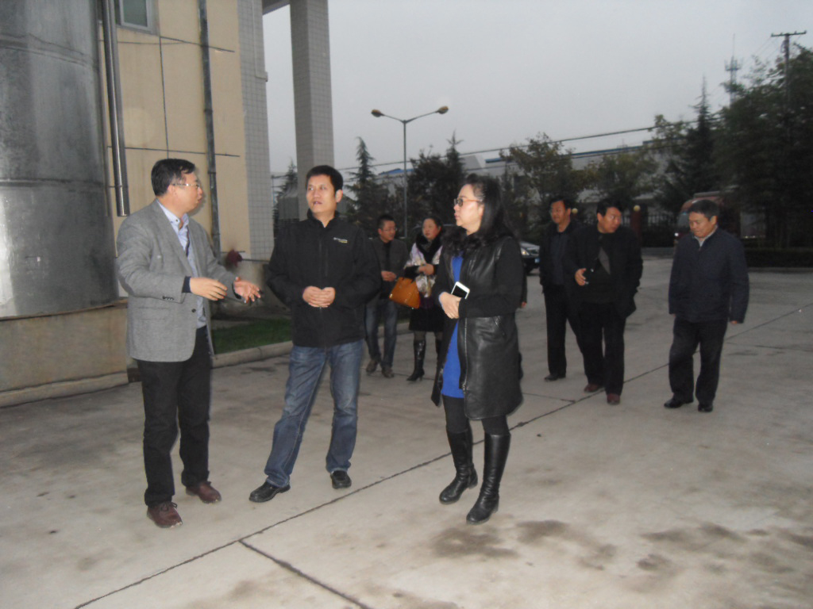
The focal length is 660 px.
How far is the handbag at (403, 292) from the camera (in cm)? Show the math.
Edges: (391, 292), (420, 303)
Actual size ≈ 30.2 cm
Size in the image = √((420 − 391)² + (303 − 292)²) = 31 px
Depth = focal length × actual size / size in the image = 660 × 30.2 / 31 = 643.0 cm
